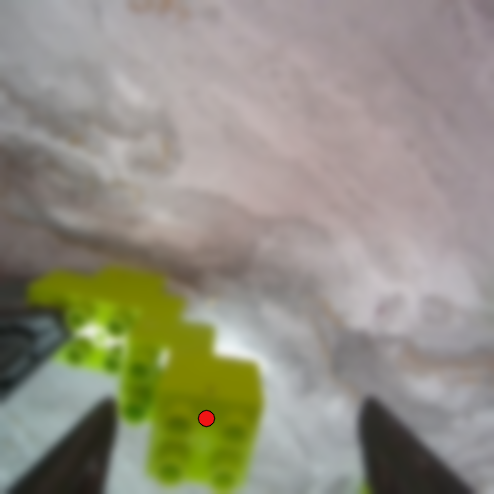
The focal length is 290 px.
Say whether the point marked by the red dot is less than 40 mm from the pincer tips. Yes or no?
yes

